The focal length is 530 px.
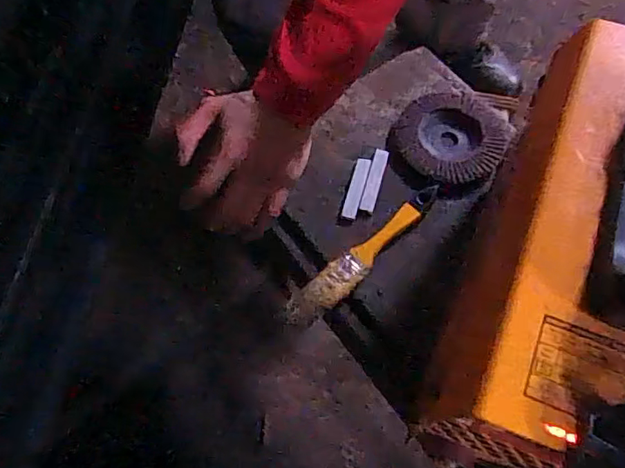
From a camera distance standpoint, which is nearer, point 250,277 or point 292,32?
point 292,32

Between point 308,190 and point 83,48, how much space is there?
11.22 inches

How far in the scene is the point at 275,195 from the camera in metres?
0.457

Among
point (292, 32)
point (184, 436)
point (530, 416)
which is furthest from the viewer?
point (184, 436)

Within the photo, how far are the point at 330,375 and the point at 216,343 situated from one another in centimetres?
15.0

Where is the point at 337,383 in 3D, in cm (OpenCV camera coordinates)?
(3.2, 19.0, 67.9)

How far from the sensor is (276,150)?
46.3 centimetres

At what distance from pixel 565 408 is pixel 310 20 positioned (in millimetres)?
318

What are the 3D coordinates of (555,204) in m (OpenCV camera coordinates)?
(0.117, -0.014, 0.255)

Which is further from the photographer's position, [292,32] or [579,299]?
[292,32]

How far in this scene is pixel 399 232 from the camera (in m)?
0.446

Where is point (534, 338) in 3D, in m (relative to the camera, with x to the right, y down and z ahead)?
(0.095, 0.045, 0.225)

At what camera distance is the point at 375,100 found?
524 millimetres

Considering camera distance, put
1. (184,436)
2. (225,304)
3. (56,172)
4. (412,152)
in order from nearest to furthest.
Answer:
(412,152) → (56,172) → (184,436) → (225,304)

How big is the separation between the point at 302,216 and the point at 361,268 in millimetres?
73

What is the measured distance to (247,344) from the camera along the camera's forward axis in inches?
27.04

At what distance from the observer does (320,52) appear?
1.359 ft

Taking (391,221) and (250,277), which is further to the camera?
(250,277)

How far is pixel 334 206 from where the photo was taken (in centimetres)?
46.5

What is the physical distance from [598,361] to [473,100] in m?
0.356

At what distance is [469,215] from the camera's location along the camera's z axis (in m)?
0.455

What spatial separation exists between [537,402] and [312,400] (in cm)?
49.0

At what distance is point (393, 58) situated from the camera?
0.546 m
